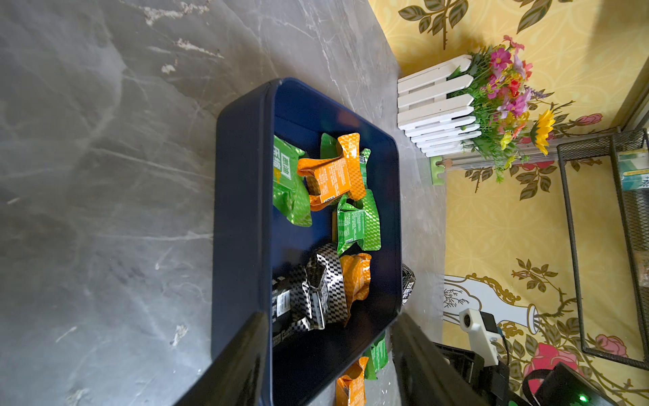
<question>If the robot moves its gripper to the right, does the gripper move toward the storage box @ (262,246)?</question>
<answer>no</answer>
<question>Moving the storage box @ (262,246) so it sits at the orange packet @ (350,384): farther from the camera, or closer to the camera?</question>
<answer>farther</answer>
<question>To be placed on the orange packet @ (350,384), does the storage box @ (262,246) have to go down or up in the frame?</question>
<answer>down</answer>
